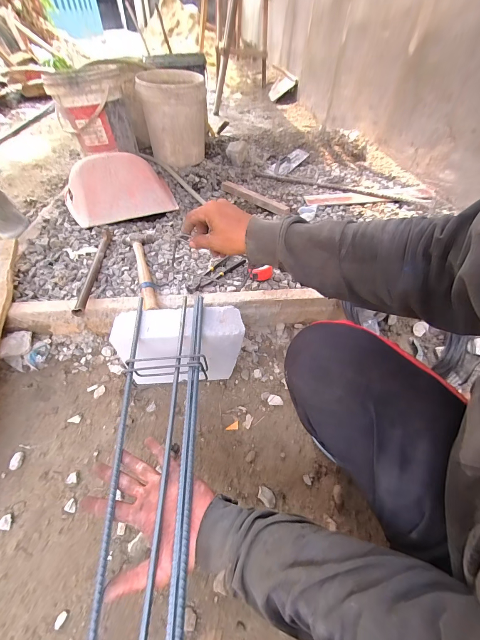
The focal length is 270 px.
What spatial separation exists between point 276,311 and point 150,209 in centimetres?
76.1

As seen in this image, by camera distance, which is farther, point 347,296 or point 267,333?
point 267,333

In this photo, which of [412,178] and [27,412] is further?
[412,178]

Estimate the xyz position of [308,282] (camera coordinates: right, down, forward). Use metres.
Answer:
(0.107, -0.059, 0.426)

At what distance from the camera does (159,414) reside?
2.155ft

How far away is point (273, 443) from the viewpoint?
61.3 cm

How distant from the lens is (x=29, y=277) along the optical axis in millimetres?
839

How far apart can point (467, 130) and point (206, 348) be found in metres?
1.383

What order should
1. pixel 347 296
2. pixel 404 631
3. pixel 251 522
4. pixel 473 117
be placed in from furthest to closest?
pixel 473 117 > pixel 347 296 > pixel 251 522 > pixel 404 631

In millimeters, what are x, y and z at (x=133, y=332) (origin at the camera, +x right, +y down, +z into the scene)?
(-211, 24, 542)

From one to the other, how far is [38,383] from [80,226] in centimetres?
64.7

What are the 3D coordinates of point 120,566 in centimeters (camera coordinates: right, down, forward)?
(-20.6, 42.3, 47.0)

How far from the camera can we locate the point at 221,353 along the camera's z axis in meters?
0.612

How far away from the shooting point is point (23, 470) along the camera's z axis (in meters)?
0.572

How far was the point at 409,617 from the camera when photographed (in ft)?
0.727

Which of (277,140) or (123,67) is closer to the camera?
(123,67)

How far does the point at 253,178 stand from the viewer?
1.476 meters

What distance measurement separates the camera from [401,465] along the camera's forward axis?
276 millimetres

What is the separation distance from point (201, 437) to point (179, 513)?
0.899 ft

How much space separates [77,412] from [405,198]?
150.1 cm

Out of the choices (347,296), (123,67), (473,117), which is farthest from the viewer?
(123,67)

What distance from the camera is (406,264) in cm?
33.0

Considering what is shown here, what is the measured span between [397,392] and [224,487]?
0.425m
